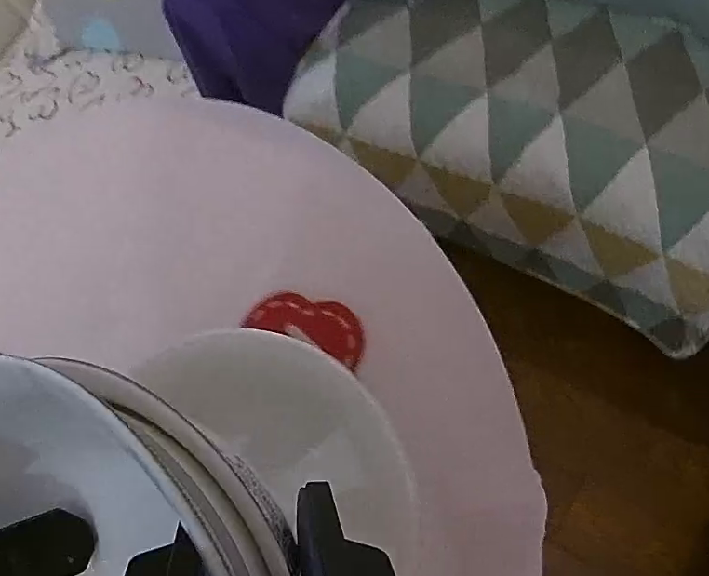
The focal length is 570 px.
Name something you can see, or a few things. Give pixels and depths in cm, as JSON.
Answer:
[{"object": "single white bowl", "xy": [338, 414], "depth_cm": 15.9}, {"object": "diamond-patterned cushion", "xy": [524, 116], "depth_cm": 62.3}]

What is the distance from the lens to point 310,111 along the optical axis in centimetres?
73.2

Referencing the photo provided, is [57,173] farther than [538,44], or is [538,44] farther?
[538,44]

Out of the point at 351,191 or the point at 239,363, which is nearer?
the point at 239,363

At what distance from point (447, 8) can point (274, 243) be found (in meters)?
0.609

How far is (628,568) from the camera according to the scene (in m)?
0.721

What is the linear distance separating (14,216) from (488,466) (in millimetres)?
329

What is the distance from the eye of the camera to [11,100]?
3.801 feet

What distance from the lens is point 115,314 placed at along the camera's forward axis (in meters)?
0.275

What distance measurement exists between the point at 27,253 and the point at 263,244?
16.8 cm

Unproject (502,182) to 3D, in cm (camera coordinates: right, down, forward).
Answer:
(17.4, -12.3, 64.6)

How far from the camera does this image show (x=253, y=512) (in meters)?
0.094

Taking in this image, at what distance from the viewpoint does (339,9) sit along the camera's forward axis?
75.9 centimetres

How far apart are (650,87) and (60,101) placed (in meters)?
1.093

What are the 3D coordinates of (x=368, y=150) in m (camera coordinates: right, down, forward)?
(0.022, -0.177, 0.725)

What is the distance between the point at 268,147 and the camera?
289 mm

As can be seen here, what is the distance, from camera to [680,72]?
582mm

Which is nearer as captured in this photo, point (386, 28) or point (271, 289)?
point (271, 289)
